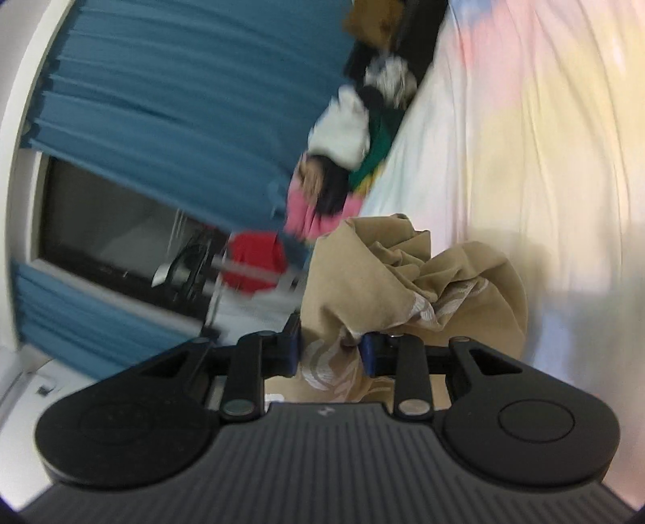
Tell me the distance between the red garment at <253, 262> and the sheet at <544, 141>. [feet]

I'd say 4.0 feet.

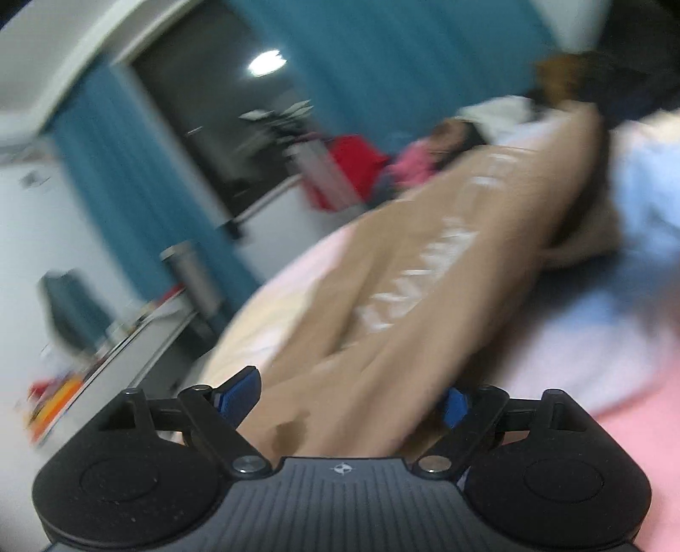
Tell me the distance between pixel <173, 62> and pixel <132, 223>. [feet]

I'd say 3.5 feet.

